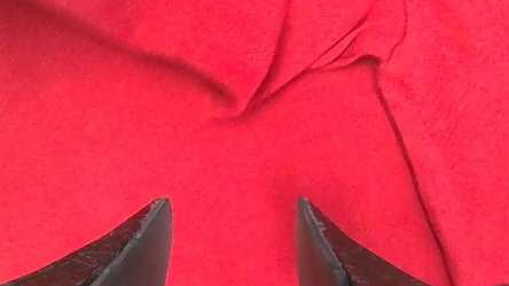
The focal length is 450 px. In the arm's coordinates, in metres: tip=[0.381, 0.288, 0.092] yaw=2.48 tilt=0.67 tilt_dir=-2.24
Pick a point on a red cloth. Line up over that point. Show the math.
Red cloth: pixel (367, 47)
Spot straight below the gripper: (236, 161)
Gap right in the picture: about 0.057 m
Gap up in the picture: about 0.053 m
Picture right, in the arm's axes = (cos(yaw), sin(yaw)) = (cos(2.48), sin(2.48)) = (-0.789, 0.614)
Picture up, in the arm's axes = (-sin(yaw), cos(yaw)) = (-0.614, -0.789)
Move = gap right * picture right + gap up * picture up = 0.057 * (-0.789, 0.614) + 0.053 * (-0.614, -0.789) = (-0.078, -0.007) m
New position = tip + move = (0.381, 0.288) + (-0.078, -0.007) = (0.303, 0.281) m
Length of the move = sqrt((-0.078)^2 + (-0.007)^2) = 0.078 m
Already lined up (within 0.02 m)? 0.078 >= 0.02, so no
